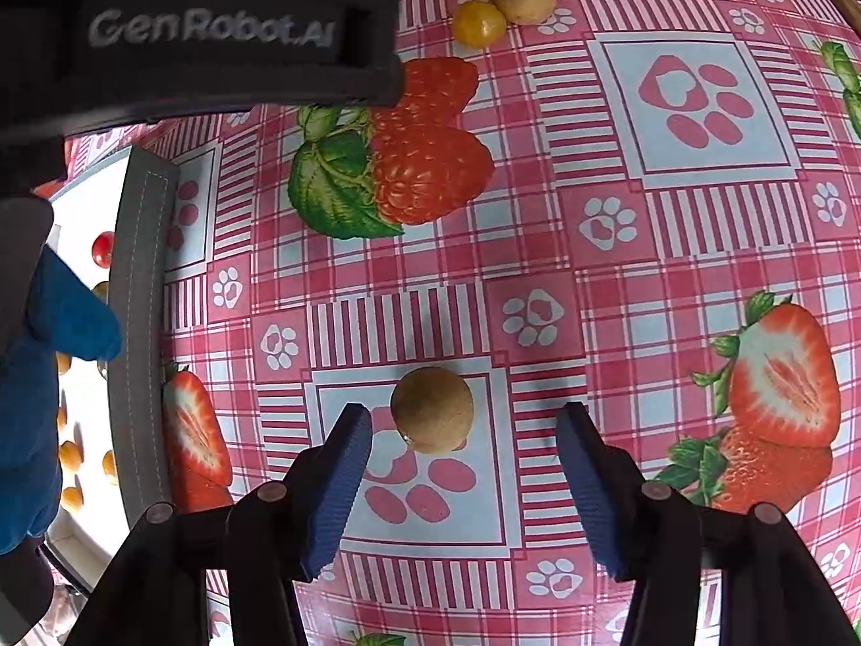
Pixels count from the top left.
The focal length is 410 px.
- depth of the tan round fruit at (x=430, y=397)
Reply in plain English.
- The tan round fruit at (x=430, y=397) is at a depth of 11.6 cm.
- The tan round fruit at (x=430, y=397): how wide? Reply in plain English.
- The width across the tan round fruit at (x=430, y=397) works out to 2.5 cm.
